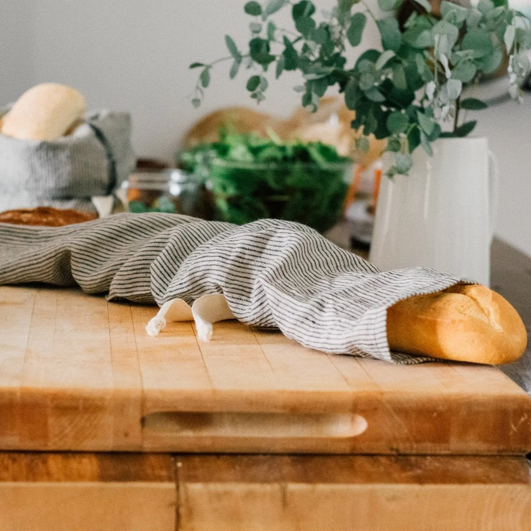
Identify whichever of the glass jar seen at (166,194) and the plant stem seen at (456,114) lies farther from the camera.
The glass jar.
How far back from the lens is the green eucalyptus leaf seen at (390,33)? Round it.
Around 4ft.
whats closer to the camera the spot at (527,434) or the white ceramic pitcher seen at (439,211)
The spot at (527,434), it seems.
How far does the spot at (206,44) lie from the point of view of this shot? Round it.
Close to 7ft.
